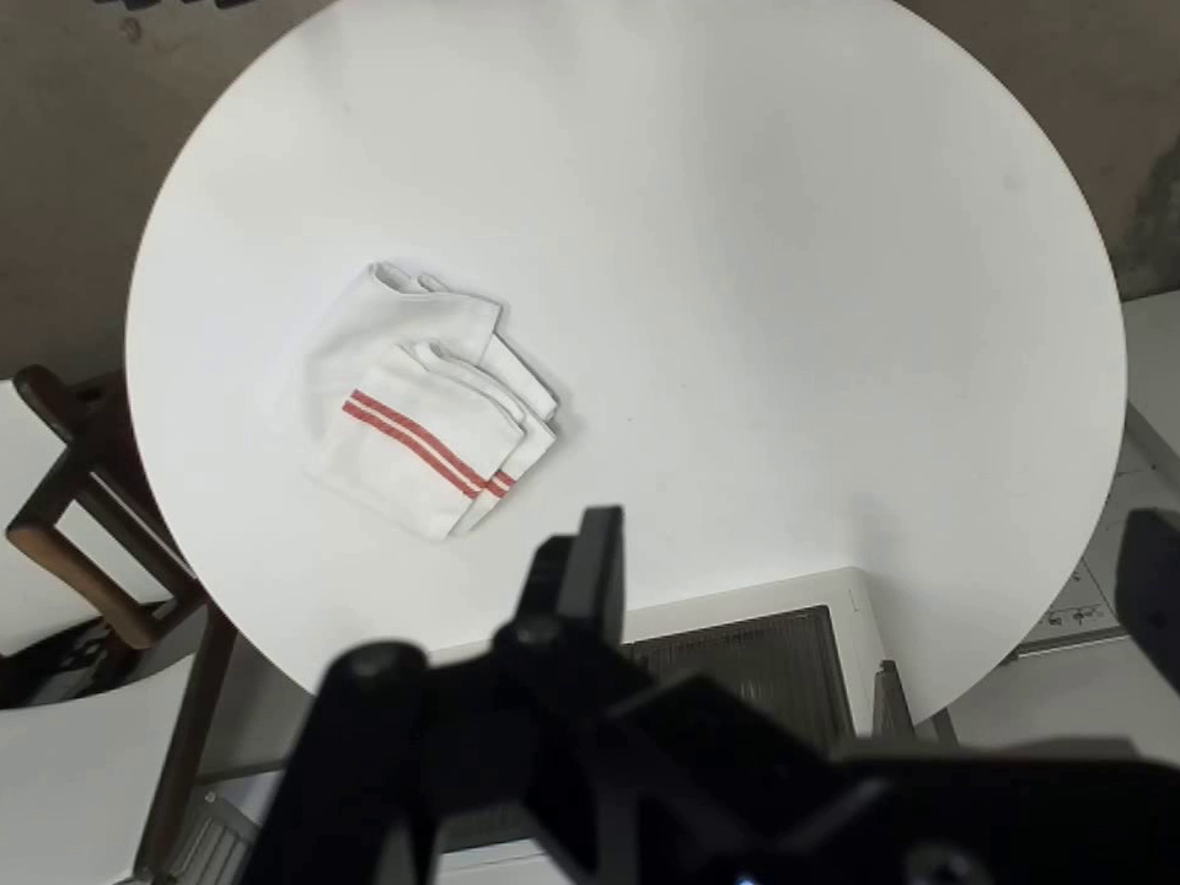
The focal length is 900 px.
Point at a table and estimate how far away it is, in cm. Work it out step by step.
Pixel: (768, 246)
Edges: (127, 323), (1125, 370)
Span in pixels = √((1125 − 127)² + (370 − 323)²) = 999 px
Actual span ≈ 84.4 cm
Distance = focal length × actual span ÷ span in pixels = 900 × 84.4 ÷ 999 = 76.0 cm
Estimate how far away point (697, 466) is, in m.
0.825
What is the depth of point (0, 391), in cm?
113.2
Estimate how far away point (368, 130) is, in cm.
67.1
